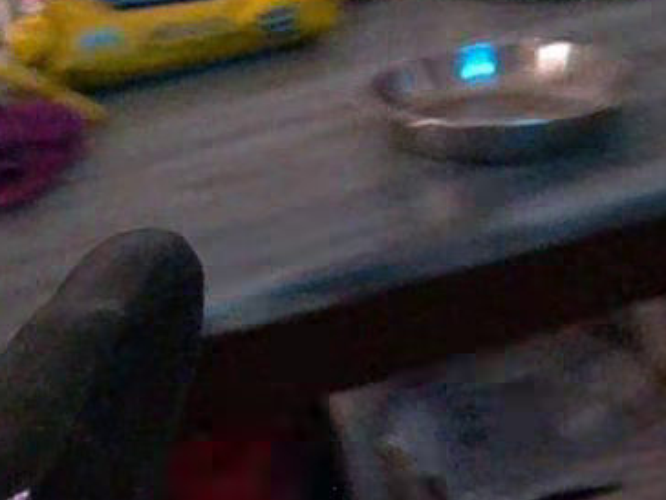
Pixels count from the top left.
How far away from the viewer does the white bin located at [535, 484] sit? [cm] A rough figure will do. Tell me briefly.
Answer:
Estimated at 76 cm.
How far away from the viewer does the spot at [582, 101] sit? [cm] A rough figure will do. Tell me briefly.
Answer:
Estimated at 40 cm.
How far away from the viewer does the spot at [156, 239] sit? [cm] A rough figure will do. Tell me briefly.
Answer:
Estimated at 9 cm.
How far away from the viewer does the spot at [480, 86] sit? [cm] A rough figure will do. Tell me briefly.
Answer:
Estimated at 43 cm.
